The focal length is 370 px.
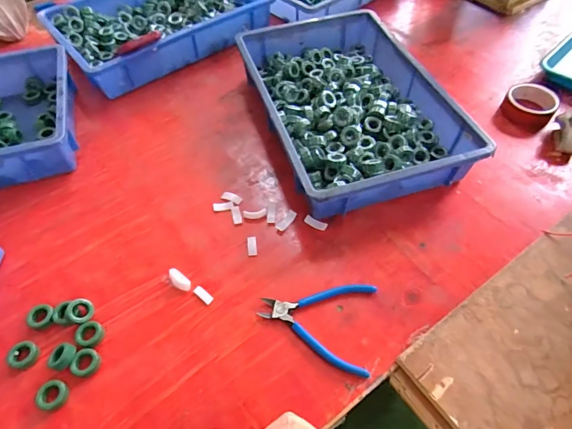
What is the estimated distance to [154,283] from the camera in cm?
50.3

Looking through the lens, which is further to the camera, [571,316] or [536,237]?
[536,237]

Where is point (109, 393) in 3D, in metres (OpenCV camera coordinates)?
(-0.199, 0.202, 0.420)

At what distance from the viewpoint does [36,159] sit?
580 mm

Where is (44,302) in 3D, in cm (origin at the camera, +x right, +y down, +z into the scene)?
(-31.7, 11.6, 49.5)

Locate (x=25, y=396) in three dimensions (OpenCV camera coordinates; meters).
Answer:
(-0.293, 0.205, 0.421)

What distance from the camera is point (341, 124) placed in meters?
0.592

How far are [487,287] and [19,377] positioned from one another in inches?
22.76

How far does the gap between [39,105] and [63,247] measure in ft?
1.162

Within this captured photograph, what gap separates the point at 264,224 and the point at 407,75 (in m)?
0.390

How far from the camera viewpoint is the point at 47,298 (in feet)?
1.631

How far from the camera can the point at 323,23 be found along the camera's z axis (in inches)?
29.84

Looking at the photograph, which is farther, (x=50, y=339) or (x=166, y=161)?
(x=166, y=161)

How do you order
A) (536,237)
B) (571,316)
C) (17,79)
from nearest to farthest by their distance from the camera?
(571,316)
(536,237)
(17,79)

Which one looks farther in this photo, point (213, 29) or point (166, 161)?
point (213, 29)

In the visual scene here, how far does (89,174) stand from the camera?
62.4cm

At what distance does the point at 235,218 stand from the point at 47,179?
323mm

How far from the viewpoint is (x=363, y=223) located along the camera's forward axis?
55.0 centimetres

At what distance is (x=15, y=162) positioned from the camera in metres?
0.567

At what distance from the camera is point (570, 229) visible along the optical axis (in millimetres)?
519

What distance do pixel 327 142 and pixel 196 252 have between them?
0.259m

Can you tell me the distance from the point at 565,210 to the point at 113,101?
80.6 cm

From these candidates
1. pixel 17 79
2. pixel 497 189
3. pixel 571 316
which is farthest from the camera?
pixel 17 79
